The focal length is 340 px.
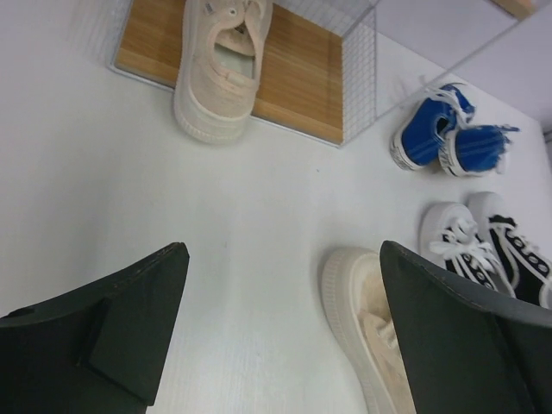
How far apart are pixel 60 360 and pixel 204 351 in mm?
276

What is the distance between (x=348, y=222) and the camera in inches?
17.49

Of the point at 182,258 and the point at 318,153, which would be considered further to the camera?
the point at 318,153

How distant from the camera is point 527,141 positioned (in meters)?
0.748

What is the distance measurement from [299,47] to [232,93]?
0.722 ft

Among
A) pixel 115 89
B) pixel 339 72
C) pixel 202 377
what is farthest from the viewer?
pixel 339 72

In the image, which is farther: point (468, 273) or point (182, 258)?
point (468, 273)

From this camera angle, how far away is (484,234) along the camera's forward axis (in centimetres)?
53.4

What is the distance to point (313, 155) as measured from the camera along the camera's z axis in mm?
448

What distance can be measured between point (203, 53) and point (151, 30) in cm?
11.3

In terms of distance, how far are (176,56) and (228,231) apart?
0.679 feet

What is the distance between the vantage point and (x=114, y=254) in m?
0.306

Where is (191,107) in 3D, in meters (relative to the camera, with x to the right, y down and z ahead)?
(-0.087, -0.098, 0.327)

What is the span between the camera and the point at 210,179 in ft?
1.215

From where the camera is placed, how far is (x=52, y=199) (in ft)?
0.970

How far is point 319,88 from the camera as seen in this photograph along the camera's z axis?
471 millimetres

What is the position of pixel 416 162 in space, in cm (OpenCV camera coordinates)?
(20.4, -6.8, 50.4)
